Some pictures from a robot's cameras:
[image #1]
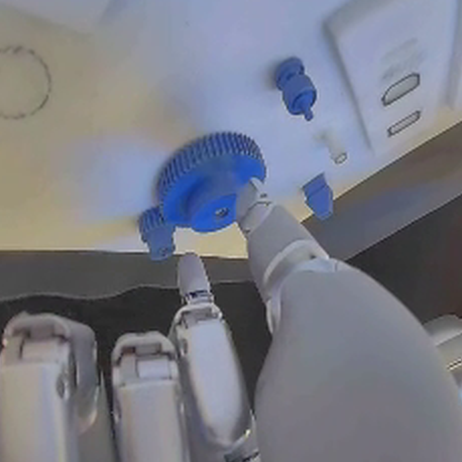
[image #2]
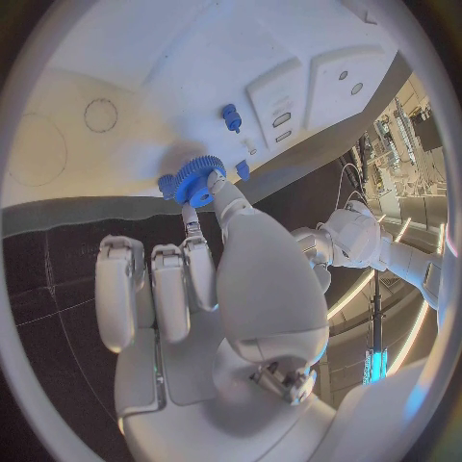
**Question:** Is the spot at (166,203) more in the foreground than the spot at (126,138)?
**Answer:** no

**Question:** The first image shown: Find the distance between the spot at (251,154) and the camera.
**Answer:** roughly 141 mm

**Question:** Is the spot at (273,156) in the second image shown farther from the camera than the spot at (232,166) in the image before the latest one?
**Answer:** yes

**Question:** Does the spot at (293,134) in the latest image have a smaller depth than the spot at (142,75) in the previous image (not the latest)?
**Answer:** no

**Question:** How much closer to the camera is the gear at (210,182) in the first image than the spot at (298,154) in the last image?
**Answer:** 122 mm

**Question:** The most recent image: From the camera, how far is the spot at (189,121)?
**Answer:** roughly 96 mm

